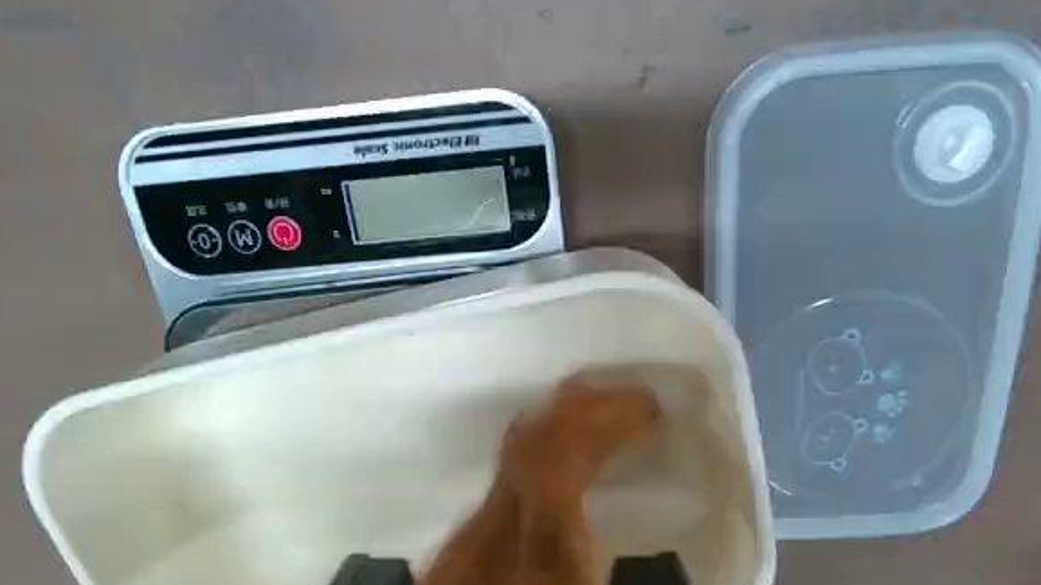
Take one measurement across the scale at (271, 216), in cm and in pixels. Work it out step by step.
Actual size ≈ 14.8 cm
Opposite edges: (138, 244), (552, 140)
Size in pixels = sqrt((552 - 138)^2 + (244 - 140)^2) = 427 px
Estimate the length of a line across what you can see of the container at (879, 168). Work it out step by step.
Actual size ≈ 11.8 cm
Opposite edges: (706, 285), (1031, 285)
Size in pixels = 1031 - 706 = 325 px
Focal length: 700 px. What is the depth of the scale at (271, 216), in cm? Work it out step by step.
Depth = focal length * actual size / size in pixels = 700 * 14.8 / 427 = 24.3 cm
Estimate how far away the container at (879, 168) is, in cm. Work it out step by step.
Depth = focal length * actual size / size in pixels = 700 * 11.8 / 325 = 25.4 cm
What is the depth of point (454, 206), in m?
0.232
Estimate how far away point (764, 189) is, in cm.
24.3
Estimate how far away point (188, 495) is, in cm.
24.1
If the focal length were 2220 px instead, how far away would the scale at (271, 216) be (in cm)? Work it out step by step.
Depth = focal length * actual size / size in pixels = 2220 * 14.8 / 427 = 76.9 cm
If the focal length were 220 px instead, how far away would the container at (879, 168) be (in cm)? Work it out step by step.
Depth = focal length * actual size / size in pixels = 220 * 11.8 / 325 = 8.0 cm
